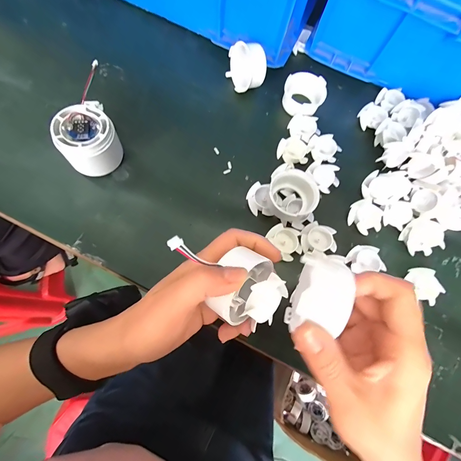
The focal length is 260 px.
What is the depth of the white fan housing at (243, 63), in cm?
34.0
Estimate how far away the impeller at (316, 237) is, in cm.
30.1
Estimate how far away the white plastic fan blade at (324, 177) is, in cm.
32.5
